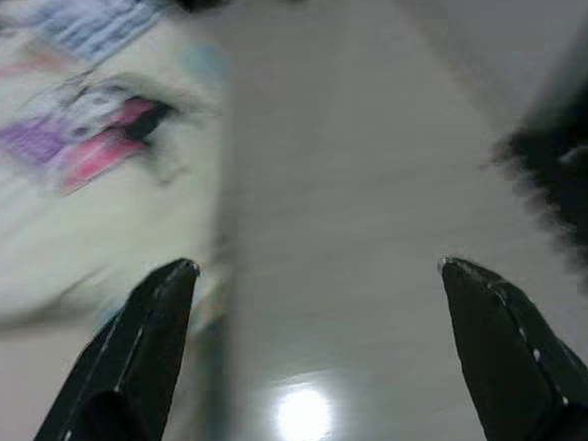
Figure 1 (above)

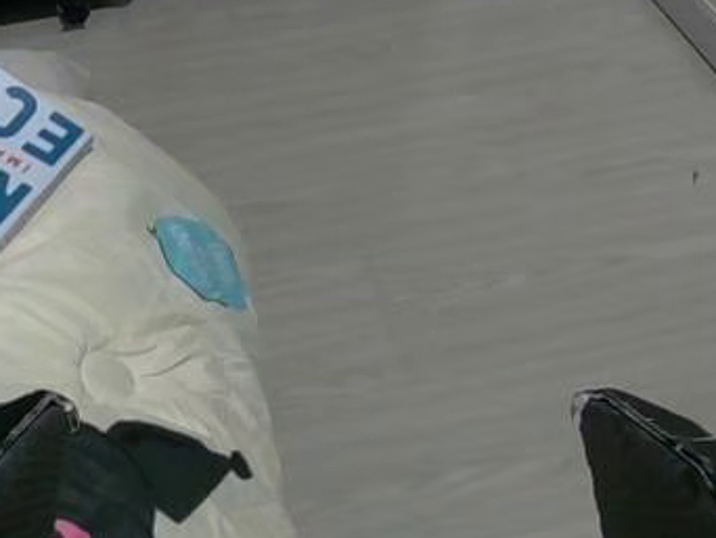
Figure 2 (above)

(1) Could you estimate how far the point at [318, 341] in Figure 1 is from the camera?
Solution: Depth: 84.1 cm.
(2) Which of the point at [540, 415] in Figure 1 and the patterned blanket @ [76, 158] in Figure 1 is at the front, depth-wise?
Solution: The point at [540, 415] in Figure 1, I think.
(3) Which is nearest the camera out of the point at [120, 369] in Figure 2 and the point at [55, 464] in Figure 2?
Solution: The point at [55, 464] in Figure 2 is closer to the camera.
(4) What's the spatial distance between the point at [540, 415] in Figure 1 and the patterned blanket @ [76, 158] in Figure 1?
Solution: About 47.2 cm, straight-line.
